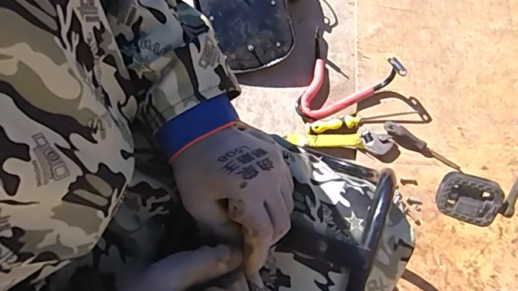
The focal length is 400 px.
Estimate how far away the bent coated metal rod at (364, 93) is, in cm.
87.6
